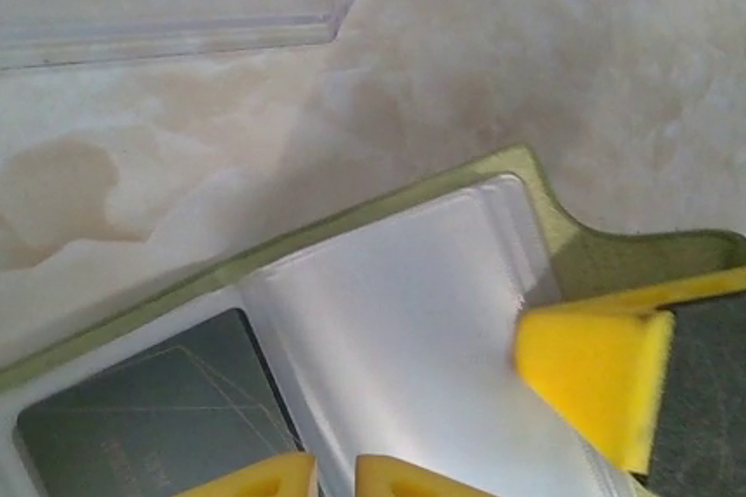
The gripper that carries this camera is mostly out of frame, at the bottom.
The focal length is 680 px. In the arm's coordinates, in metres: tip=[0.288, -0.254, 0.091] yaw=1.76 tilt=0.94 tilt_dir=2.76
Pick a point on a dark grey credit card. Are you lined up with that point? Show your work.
Dark grey credit card: pixel (182, 414)
Spot straight below the gripper: (140, 468)
Gap right in the picture ~ 0.008 m
Gap up in the picture ~ 0.012 m
Picture right, in the arm's axes = (cos(yaw), sin(yaw)) = (cos(1.76), sin(1.76)) = (-0.188, 0.982)
Picture up, in the arm's axes = (-sin(yaw), cos(yaw)) = (-0.982, -0.188)
Move = gap right * picture right + gap up * picture up = 0.008 * (-0.188, 0.982) + 0.012 * (-0.982, -0.188) = (-0.013, 0.006) m
Goal = tip + move = (0.288, -0.254) + (-0.013, 0.006) = (0.275, -0.248) m
Length of the move = sqrt((-0.013)**2 + 0.006**2) = 0.014 m
Lined up (within 0.02 m)? 0.014 < 0.02, so yes
